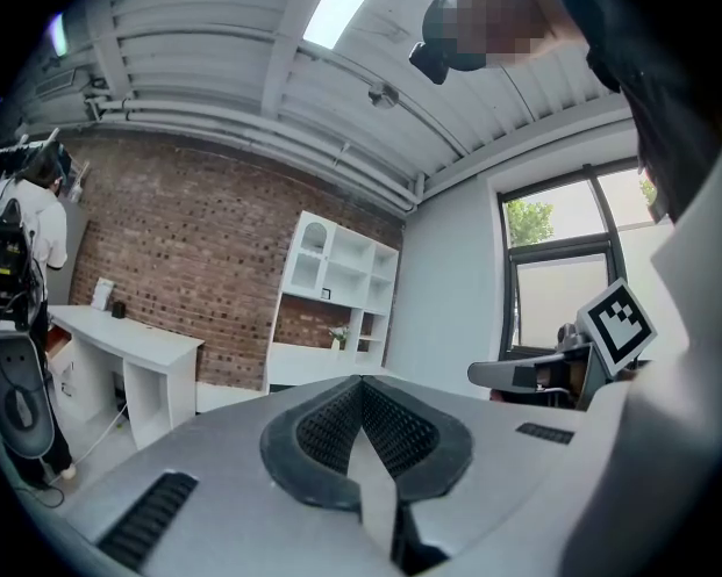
Estimate how far from the lens the point at (x=266, y=273) is. Tell me briefly.
Answer: Approximately 137 centimeters.
Say the depth of the point at (x=324, y=246). Tell me briefly.
Answer: Approximately 132 centimeters.
What's the distance from my viewpoint to the point at (x=263, y=226)? Tell me briefly.
Answer: Roughly 136 centimeters from the viewpoint.
For my depth test, please say which of the point at (x=243, y=243) and the point at (x=384, y=290) is the farther object. Tell me briefly.
Answer: The point at (x=384, y=290) is deeper.
How far away from the viewer does the point at (x=436, y=134) sit? Tell me briefly.
Answer: The point at (x=436, y=134) sits about 126 centimeters away.
What's the distance from my viewpoint to the point at (x=380, y=138)? Tell me briefly.
Answer: Its depth is about 142 centimeters.
